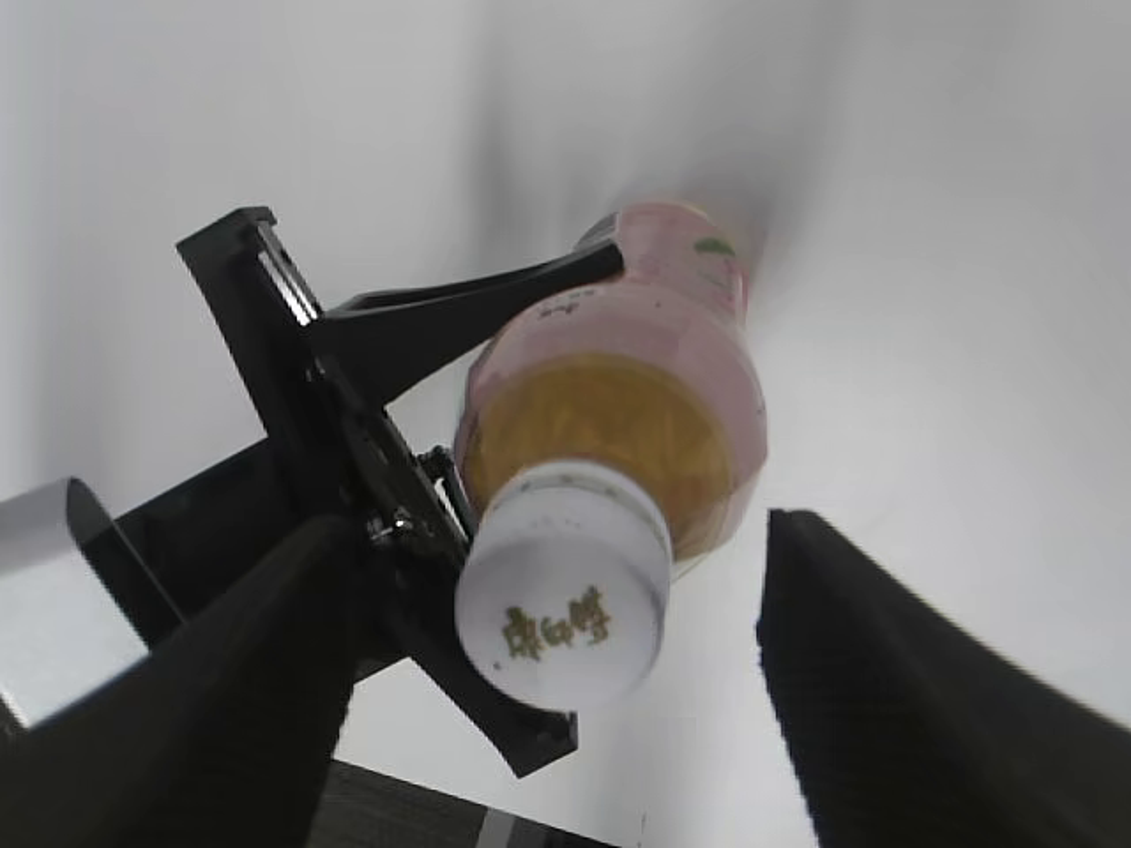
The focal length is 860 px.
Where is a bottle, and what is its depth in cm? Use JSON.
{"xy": [610, 437], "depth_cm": 14.4}
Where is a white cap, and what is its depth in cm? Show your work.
Pixel: (568, 575)
Opposite edges: (529, 704), (608, 469)
Size in the image = sqrt((608 - 529)^2 + (704 - 469)^2) = 248 px
Real size ≈ 3.5 cm
Distance from the camera = focal length * real size / size in the image = 860 * 3.5 / 248 = 12.1 cm
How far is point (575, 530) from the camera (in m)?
0.119
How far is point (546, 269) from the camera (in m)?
0.207
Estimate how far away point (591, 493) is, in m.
0.125
